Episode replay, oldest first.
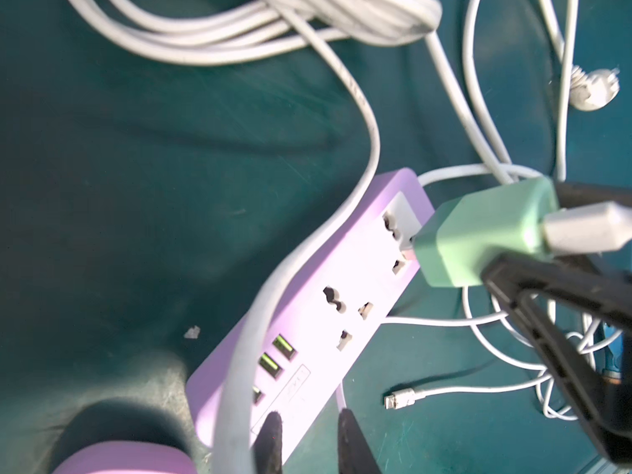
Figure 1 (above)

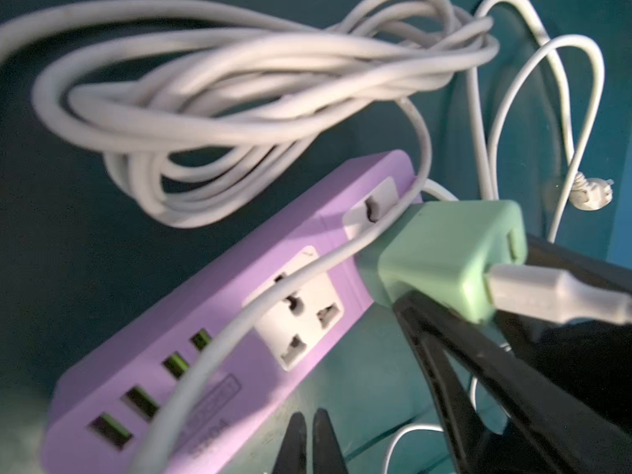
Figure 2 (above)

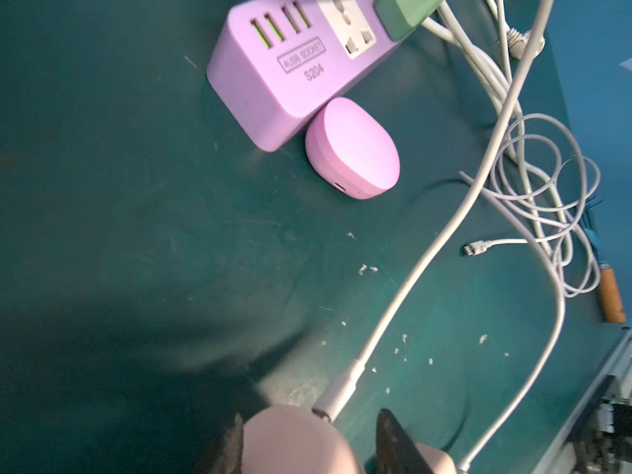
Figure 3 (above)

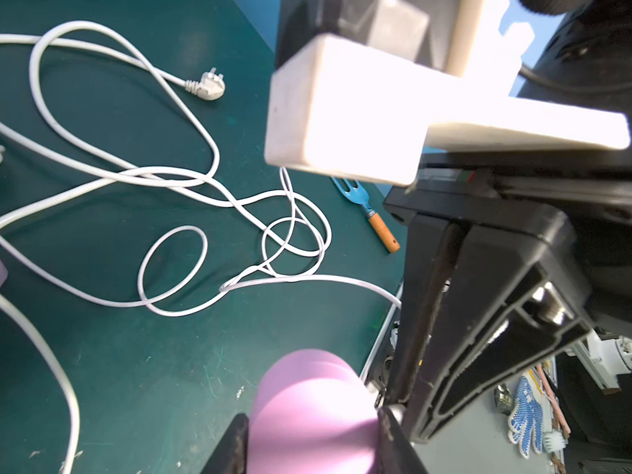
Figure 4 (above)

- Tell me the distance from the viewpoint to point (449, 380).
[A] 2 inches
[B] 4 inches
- [B] 4 inches
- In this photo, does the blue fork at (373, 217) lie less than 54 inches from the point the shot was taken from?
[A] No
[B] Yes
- [B] Yes
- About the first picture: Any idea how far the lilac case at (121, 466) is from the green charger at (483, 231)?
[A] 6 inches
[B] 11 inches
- [A] 6 inches
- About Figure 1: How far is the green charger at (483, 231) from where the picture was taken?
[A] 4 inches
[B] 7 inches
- [A] 4 inches
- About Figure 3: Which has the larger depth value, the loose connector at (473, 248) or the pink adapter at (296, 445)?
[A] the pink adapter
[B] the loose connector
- [B] the loose connector
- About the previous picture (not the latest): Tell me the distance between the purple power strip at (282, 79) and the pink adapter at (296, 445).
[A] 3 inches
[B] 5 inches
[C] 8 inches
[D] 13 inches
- [B] 5 inches
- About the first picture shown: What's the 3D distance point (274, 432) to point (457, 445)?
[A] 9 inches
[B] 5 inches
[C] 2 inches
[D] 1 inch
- [A] 9 inches
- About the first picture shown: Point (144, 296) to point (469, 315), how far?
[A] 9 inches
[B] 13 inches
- [A] 9 inches
